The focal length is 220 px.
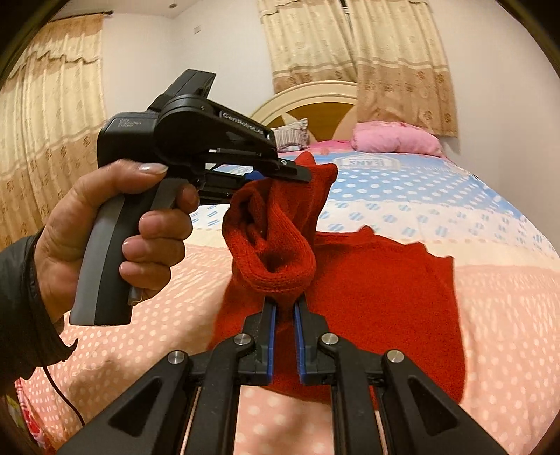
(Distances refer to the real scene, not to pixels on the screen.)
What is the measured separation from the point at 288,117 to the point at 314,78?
42.3 cm

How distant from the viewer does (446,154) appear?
4.284 feet

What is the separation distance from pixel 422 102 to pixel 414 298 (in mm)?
1742

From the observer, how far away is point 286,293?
0.351 ft

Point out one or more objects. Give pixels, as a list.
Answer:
- red knit garment (368,280)

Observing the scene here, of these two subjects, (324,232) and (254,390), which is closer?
(254,390)

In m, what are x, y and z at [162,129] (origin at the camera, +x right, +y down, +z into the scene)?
(-0.060, -0.056, 0.085)

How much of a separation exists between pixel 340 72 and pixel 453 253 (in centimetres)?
175.3

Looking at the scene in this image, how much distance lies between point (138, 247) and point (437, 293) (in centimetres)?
26.8

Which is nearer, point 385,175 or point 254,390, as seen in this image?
point 254,390

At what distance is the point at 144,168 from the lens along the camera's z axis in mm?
91

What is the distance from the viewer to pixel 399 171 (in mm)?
686

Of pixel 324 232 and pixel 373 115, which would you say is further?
pixel 373 115

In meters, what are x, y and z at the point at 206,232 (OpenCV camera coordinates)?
(-0.173, -0.019, 0.470)

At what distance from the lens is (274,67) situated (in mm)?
1416

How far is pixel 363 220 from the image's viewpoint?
400 millimetres

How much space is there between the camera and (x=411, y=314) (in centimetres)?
17.4

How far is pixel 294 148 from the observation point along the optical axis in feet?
4.776
